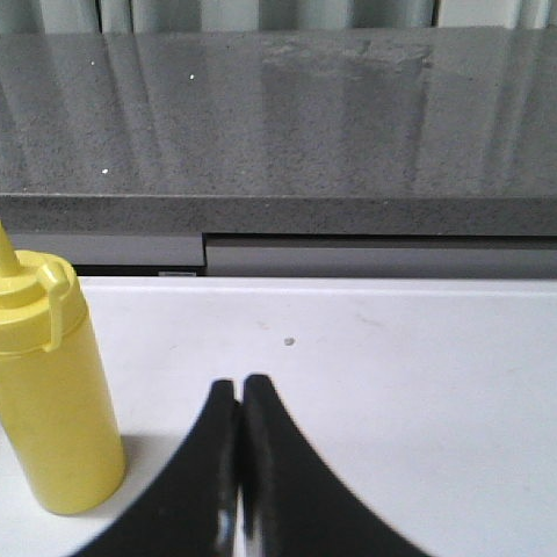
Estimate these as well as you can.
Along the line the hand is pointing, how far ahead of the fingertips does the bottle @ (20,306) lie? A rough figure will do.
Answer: About 15 centimeters.
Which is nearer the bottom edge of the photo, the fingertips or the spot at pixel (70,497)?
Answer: The spot at pixel (70,497).
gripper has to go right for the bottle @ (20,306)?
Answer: Nope.
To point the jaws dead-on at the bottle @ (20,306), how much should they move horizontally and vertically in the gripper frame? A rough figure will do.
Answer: Left: 11 centimeters, then down: 5 centimeters.
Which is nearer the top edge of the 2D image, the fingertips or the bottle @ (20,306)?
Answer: The bottle @ (20,306).
